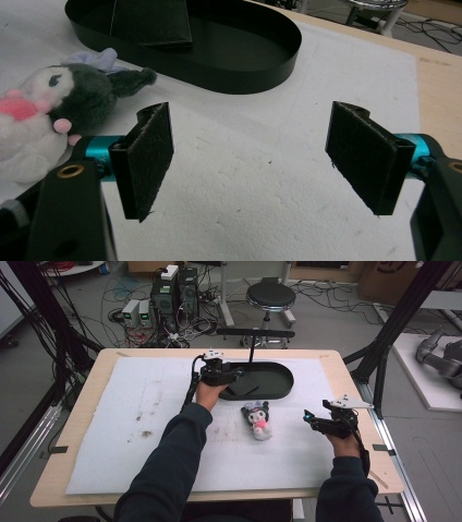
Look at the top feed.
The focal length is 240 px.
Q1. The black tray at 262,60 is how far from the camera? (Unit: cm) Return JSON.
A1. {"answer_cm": 28.6}

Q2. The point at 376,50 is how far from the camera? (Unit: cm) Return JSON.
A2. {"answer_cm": 32.5}

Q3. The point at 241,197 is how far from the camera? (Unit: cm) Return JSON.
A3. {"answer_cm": 17.5}

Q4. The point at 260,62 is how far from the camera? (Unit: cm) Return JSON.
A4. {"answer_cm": 28.2}

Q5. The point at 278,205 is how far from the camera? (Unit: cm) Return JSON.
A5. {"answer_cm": 17.2}

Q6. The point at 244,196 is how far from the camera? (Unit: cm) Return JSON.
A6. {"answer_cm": 17.5}

